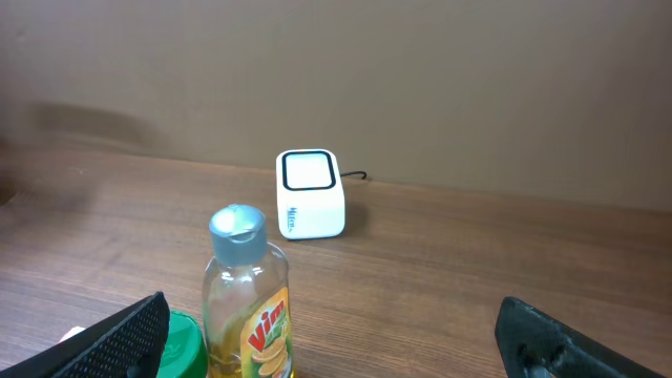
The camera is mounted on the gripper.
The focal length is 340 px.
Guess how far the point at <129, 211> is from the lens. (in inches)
21.0

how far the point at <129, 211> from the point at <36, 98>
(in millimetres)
494

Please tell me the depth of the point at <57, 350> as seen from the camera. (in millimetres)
63

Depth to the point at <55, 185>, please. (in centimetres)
62.0

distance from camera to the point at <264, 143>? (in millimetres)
674

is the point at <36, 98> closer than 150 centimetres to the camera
Yep

